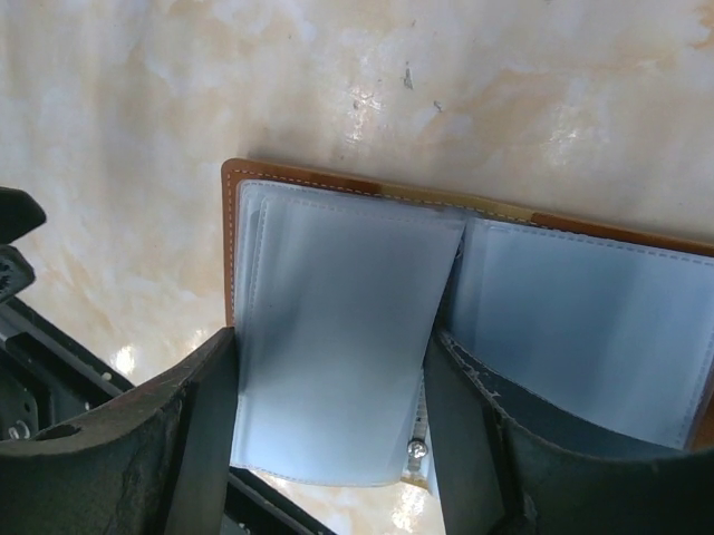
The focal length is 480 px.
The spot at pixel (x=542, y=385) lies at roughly 130 mm from the camera.
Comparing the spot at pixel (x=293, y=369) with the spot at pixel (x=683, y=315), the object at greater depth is the spot at pixel (x=293, y=369).
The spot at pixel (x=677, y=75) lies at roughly 107 mm from the camera.
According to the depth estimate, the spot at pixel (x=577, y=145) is 120 mm from the camera.
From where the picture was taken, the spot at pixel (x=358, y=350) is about 140 mm away.
